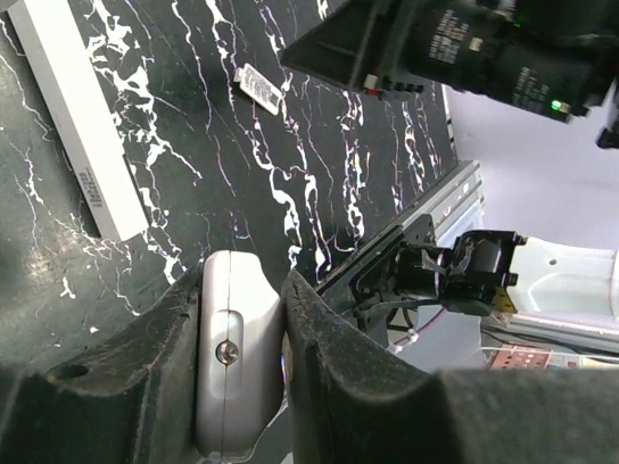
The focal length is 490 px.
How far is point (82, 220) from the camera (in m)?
0.323
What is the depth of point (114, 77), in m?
0.336
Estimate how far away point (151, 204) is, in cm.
36.1
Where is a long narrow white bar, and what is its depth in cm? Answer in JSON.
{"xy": [43, 19], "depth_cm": 27.3}
